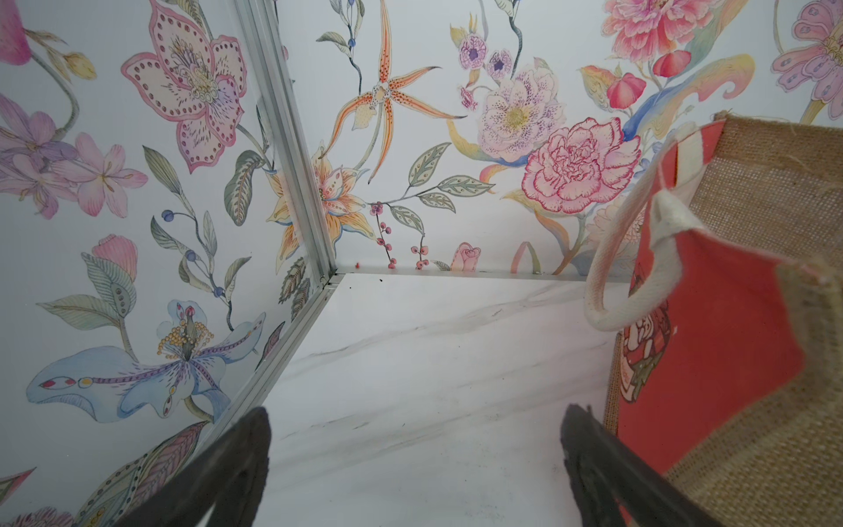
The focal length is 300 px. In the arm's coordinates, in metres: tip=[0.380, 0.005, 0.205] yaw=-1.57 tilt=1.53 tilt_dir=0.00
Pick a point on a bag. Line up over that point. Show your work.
Bag: pixel (711, 341)
Where the gripper would land: below the picture
Offset right in the picture ≈ 0.141 m
Offset up in the picture ≈ 0.046 m
Picture right, in the arm's axes = (cos(yaw), sin(yaw)) = (cos(-1.57), sin(-1.57)) = (0.001, -1.000)
Picture up, in the arm's axes = (-sin(yaw), cos(yaw)) = (1.000, 0.001)
Move = offset right × picture right + offset up × picture up = 0.141 × (0.001, -1.000) + 0.046 × (1.000, 0.001) = (0.046, -0.141) m
Target = tip + move = (0.380, 0.005) + (0.046, -0.141) = (0.426, -0.136) m
Length of the move = √(0.046² + (-0.141)²) = 0.148 m
Lined up already (within 0.02 m)? 0.148 ≥ 0.02, so no
